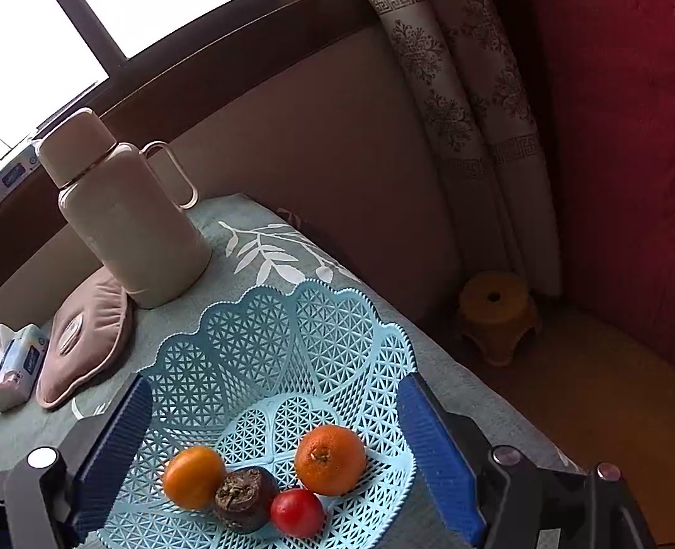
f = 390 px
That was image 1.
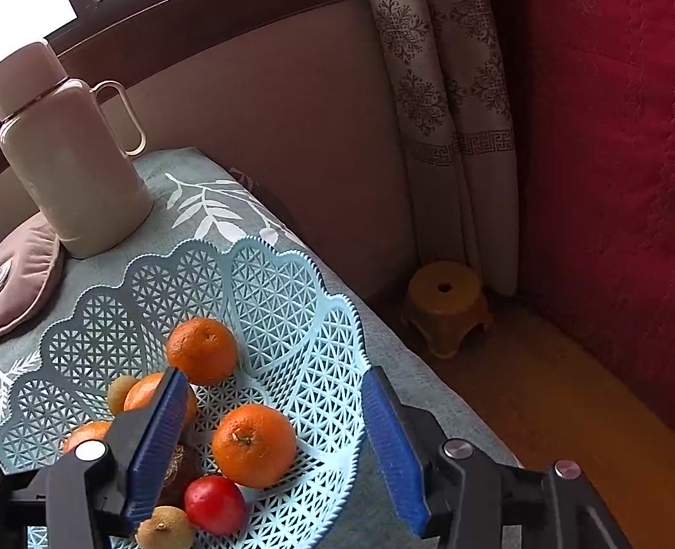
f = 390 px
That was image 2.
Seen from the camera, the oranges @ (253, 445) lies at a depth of 149 mm.
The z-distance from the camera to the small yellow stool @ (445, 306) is 936 mm.
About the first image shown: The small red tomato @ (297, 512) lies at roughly 171 mm from the camera.
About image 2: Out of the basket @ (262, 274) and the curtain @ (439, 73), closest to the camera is the basket.
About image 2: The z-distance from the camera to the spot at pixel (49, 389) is 189 mm.
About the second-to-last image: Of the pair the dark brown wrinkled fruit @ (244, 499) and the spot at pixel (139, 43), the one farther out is the spot at pixel (139, 43).
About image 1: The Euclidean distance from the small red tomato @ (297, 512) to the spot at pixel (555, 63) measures 882 mm.
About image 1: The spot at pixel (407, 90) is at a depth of 822 mm.
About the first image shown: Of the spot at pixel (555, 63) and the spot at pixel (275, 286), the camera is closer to the spot at pixel (275, 286).
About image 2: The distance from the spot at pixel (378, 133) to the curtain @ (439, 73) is 223 mm.
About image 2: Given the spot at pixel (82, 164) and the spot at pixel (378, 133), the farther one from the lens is the spot at pixel (378, 133).
